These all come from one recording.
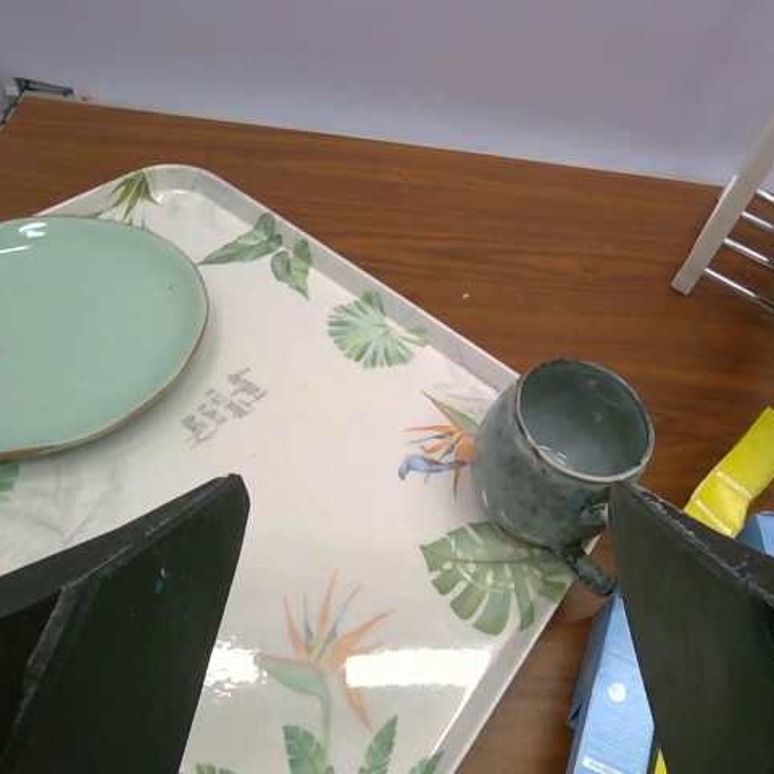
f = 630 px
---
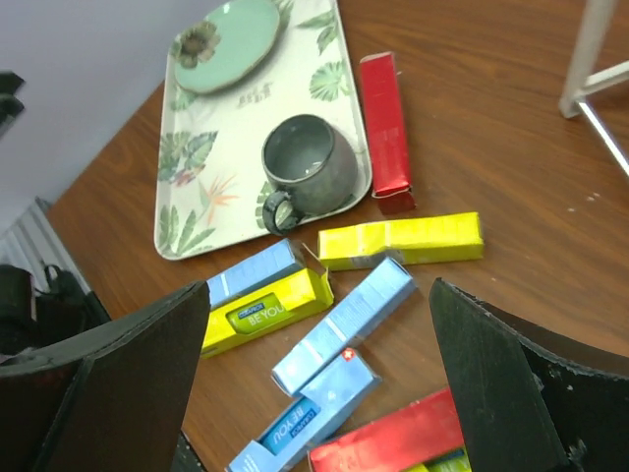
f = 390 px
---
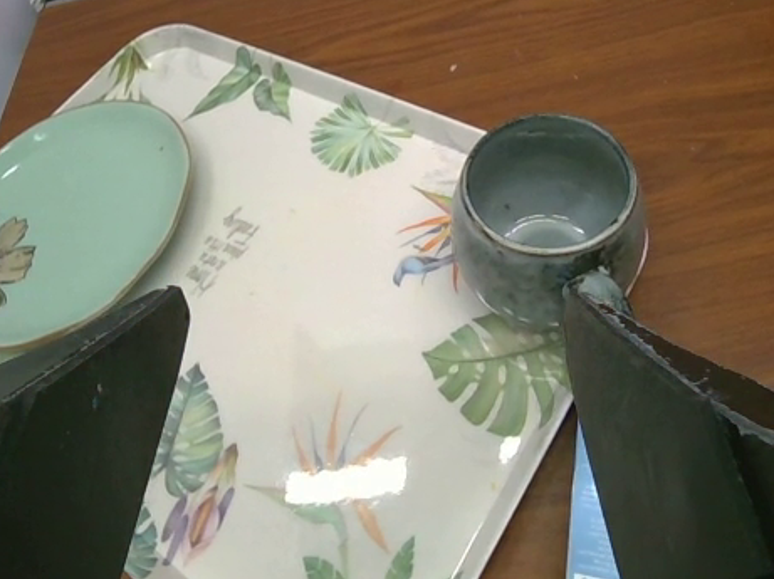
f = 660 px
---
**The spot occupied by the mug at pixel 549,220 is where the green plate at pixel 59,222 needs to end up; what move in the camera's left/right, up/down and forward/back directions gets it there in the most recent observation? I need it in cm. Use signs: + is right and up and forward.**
(32.6, 0.4, -8.3)

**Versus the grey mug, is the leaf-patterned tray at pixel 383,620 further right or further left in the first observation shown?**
left

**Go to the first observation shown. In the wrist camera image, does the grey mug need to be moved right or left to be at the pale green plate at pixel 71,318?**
left

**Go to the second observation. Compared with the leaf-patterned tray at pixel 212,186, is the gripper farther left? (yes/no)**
No.

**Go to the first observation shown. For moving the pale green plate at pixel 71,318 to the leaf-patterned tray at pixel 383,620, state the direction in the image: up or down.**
down

